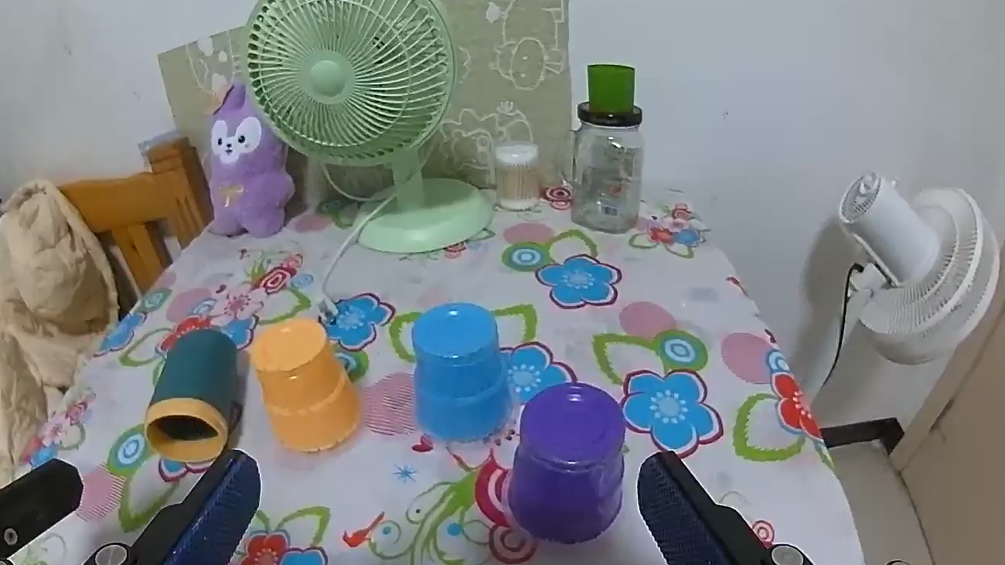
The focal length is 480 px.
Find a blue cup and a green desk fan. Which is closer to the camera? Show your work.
Blue cup: at (461, 398), depth ≈ 29.4 cm
Green desk fan: at (350, 62), depth ≈ 36.8 cm
Compare the depths: 29.4 < 36.8
Closer to the camera: blue cup
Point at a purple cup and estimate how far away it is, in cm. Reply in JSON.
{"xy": [565, 485], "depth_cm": 21.8}
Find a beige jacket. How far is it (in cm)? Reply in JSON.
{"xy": [49, 307], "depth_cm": 59.2}
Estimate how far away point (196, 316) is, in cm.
48.4
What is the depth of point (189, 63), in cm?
56.4
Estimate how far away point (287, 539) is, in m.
0.27
